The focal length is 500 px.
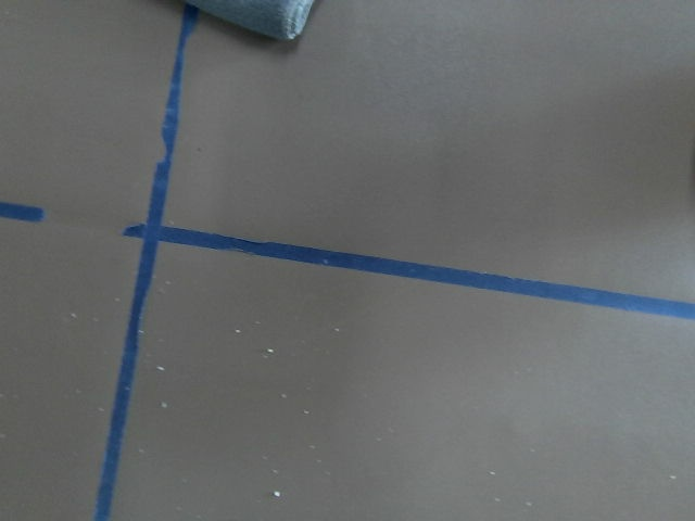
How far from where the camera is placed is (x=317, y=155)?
0.322m

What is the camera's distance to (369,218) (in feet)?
1.053

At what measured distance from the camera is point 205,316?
32.2 cm

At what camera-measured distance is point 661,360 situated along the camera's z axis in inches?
12.42

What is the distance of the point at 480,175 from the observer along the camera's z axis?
1.050ft

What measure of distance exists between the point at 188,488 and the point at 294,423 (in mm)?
80

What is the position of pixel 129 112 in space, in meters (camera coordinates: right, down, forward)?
(-0.142, -0.095, 0.325)

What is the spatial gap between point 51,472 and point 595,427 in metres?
0.348

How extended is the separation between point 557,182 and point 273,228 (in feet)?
0.602

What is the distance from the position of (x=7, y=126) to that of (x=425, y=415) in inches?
12.96

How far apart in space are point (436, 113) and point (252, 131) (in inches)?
4.66

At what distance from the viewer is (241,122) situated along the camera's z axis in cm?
32.4

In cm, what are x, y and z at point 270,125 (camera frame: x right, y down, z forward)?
(-5.0, -8.6, 32.3)

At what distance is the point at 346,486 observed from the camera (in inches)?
12.53

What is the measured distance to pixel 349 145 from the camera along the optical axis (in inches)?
12.68

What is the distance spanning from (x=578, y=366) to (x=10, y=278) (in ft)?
1.209

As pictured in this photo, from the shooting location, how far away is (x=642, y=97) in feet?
1.047

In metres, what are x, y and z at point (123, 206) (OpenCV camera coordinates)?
(-0.146, -0.034, 0.324)
